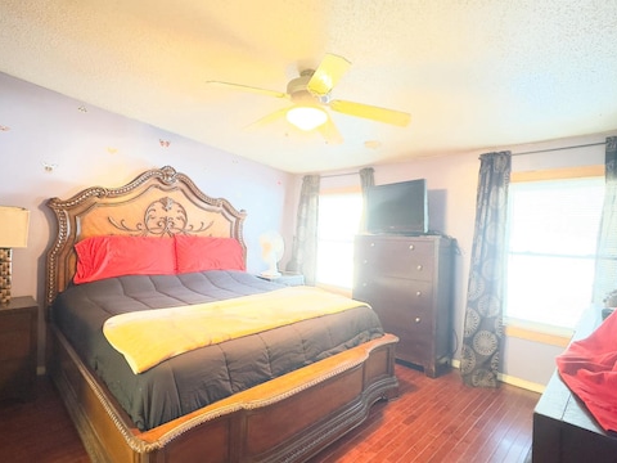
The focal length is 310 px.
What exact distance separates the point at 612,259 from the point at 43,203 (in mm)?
4597

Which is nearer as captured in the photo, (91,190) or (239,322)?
(239,322)

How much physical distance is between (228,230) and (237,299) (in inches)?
62.6

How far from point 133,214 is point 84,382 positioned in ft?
5.45

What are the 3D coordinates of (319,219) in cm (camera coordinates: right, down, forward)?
(13, -18, 453)

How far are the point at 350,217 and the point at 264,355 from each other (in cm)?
297

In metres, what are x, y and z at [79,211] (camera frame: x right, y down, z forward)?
(-2.01, -0.17, 2.51)

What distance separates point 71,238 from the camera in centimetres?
246

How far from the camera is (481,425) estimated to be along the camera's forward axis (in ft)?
7.58

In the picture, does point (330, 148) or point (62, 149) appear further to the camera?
point (330, 148)

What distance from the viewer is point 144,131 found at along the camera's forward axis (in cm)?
299

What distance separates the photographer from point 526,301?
10.2ft

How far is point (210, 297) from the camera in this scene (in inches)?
93.1

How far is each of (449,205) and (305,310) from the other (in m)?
2.18

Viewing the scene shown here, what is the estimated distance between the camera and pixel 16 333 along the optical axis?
193 centimetres

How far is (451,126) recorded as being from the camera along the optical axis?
2692 mm

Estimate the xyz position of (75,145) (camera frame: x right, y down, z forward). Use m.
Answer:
(-2.07, -0.75, 2.54)

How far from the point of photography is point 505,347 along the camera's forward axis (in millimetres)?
3062

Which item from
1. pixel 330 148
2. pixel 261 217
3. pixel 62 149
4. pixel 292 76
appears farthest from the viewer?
pixel 261 217

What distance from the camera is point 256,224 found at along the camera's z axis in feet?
13.9

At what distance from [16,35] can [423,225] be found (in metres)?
3.45

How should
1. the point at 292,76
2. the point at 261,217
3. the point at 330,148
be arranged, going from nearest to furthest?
the point at 292,76 → the point at 330,148 → the point at 261,217

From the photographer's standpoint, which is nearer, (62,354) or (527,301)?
(62,354)
